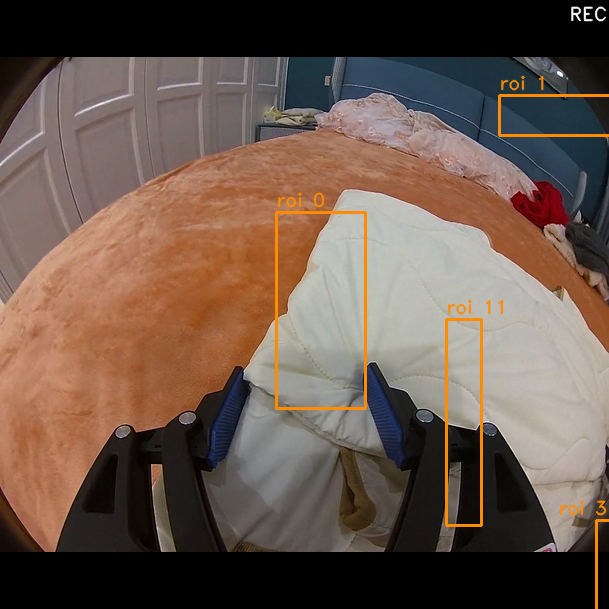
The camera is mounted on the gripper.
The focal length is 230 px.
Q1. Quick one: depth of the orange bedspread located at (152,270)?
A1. About 16.5 cm.

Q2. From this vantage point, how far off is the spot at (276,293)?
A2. About 16.5 cm.

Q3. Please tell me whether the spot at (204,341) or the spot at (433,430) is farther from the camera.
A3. The spot at (204,341).

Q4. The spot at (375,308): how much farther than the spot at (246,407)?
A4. About 2.7 cm.

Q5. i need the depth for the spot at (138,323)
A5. About 13.2 cm.

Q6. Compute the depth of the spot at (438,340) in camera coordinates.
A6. About 11.3 cm.

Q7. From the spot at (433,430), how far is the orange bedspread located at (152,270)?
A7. About 21.2 cm.

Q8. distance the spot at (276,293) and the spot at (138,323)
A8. About 10.2 cm.

